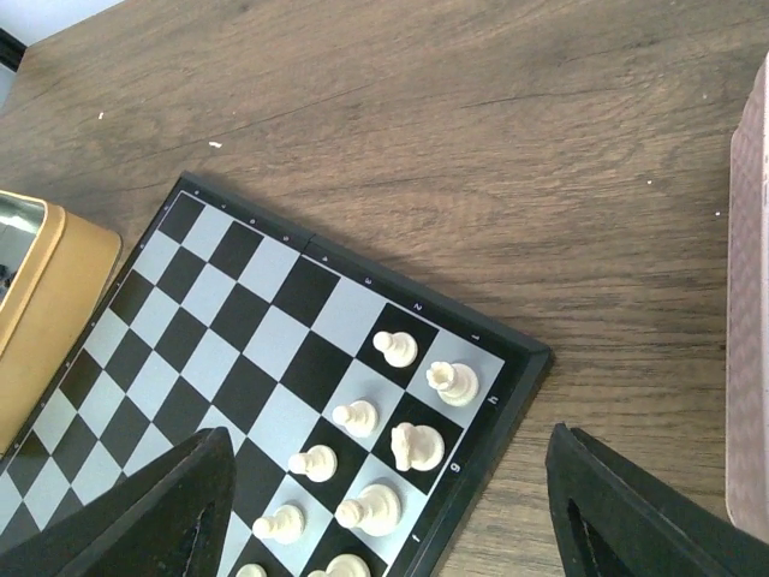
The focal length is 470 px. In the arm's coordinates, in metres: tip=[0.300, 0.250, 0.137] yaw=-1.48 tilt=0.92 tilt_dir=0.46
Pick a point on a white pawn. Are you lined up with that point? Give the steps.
White pawn: pixel (399, 349)
Where the gripper would land if it went straight down: (514, 472)
Error right in the image ≈ -0.040 m
Error up in the image ≈ 0.051 m
Image right, in the arm's axes = (cos(yaw), sin(yaw)) = (cos(-1.48), sin(-1.48)) = (0.091, -0.996)
Image up, in the arm's axes = (-sin(yaw), cos(yaw)) = (0.996, 0.091)
Move = error right · image right + error up · image up = -0.040 · (0.091, -0.996) + 0.051 · (0.996, 0.091) = (0.047, 0.044) m
Target = tip + move = (0.300, 0.250) + (0.047, 0.044) = (0.347, 0.294) m
Distance to move = √(0.047² + 0.044²) = 0.064 m
Lined up (within 0.02 m)? 0.064 ≥ 0.02, so no
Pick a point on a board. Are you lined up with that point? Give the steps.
Board: pixel (236, 321)
Where the gripper would land if it went straight down: (514, 472)
Error right in the image ≈ -0.144 m
Error up in the image ≈ 0.081 m
Image right, in the arm's axes = (cos(yaw), sin(yaw)) = (cos(-1.48), sin(-1.48)) = (0.091, -0.996)
Image up, in the arm's axes = (-sin(yaw), cos(yaw)) = (0.996, 0.091)
Move = error right · image right + error up · image up = -0.144 · (0.091, -0.996) + 0.081 · (0.996, 0.091) = (0.068, 0.151) m
Target = tip + move = (0.300, 0.250) + (0.068, 0.151) = (0.368, 0.401) m
Distance to move = √(0.068² + 0.151²) = 0.166 m
Lined up (within 0.02 m)? 0.166 ≥ 0.02, so no
